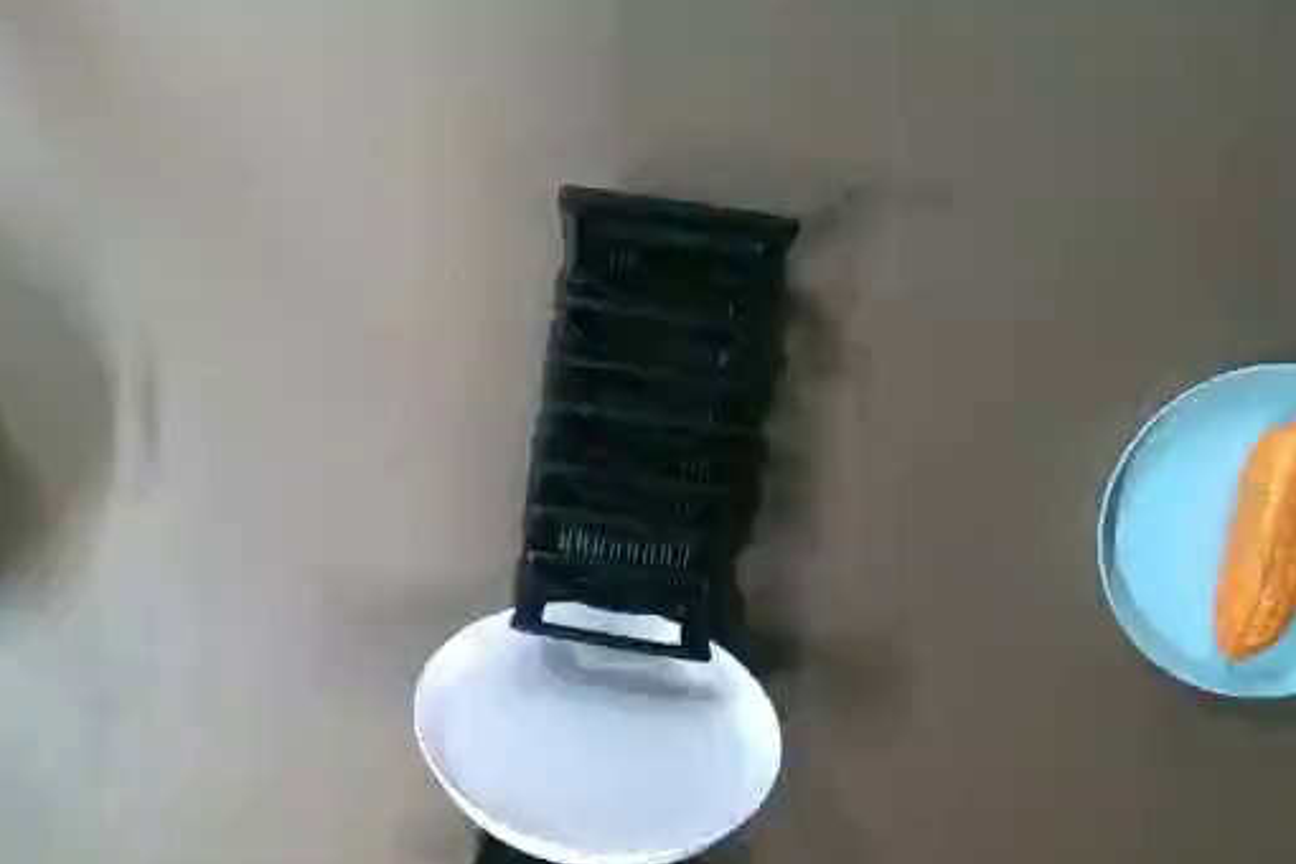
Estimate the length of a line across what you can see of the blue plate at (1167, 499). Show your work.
True span ≈ 18.4 cm
Edge pixels: (1238, 369), (1238, 695)
Apparent span = 695 - 369 = 326 px
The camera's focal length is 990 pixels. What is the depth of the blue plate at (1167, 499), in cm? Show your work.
Depth = focal length · true span / apparent span = 990 · 18.4 / 326 = 55.9 cm
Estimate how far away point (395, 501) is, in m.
0.58
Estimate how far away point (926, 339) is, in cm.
55.6
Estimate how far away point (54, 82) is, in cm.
56.7
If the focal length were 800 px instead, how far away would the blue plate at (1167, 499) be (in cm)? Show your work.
Depth = focal length · true span / apparent span = 800 · 18.4 / 326 = 45.2 cm
